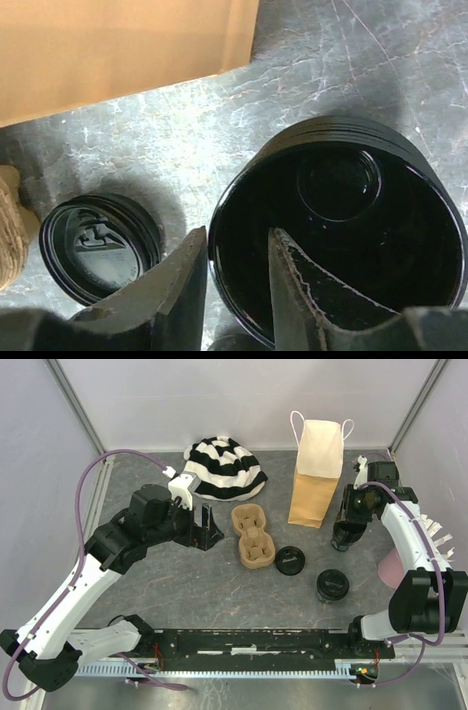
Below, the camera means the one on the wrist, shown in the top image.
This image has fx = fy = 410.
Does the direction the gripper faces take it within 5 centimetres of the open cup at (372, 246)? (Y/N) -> N
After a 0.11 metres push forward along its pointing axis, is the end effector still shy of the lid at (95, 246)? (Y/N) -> N
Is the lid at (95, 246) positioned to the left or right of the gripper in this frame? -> The answer is left.
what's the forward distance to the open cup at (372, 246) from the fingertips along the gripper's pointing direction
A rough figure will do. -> About 2 centimetres.
